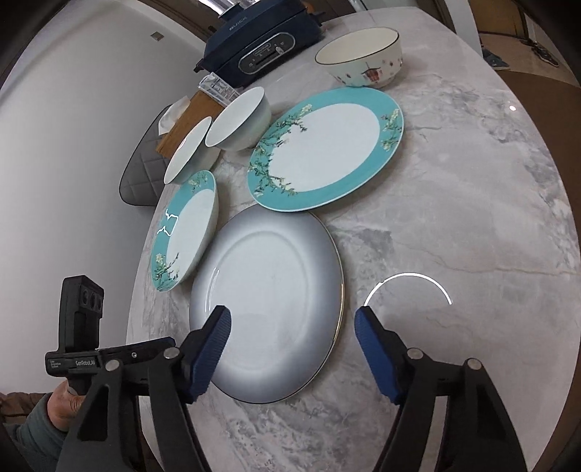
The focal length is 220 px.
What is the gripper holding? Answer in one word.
Nothing
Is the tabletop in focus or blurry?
The tabletop is mostly in clear focus.
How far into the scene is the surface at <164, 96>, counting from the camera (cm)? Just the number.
89.1
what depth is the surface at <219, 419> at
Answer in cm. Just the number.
19.3
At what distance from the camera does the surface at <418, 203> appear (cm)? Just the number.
15.1
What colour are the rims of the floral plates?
The rims of the floral plates are teal.
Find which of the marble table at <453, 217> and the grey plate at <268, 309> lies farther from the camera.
grey plate
